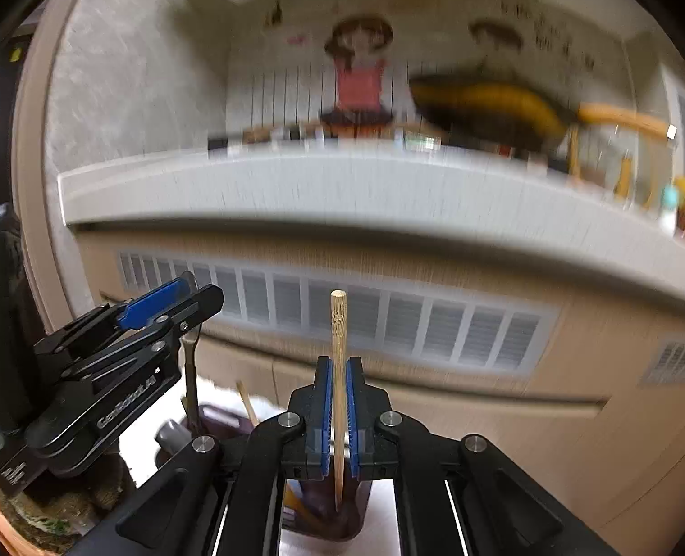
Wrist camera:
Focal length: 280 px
1. How far away does point <505, 417> sit from the point where this was shot? Report lengths in centimetres. Digits only.
25.3
2. Figure out whether point <232, 350> or point <230, 421> is nearer the camera.
point <230, 421>
3. Work out how far point <117, 420> is from the camera's viewpoint. Report lengths in centimetres. Digits only.
7.3
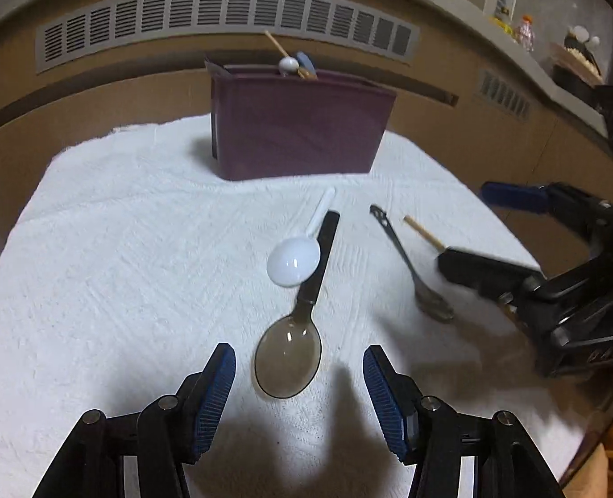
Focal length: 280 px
4. How far away does point <219, 59> sit from the point where this was shot? Report lengths in centimetres. Digits only.
30.7
5. Figure out whether point <68, 203> or point <248, 363> is nearer the camera.
point <248, 363>
6. Work out how far point <361, 385> is from the camera's viewpoint. Report lengths in centimetres. Digits only.
13.3
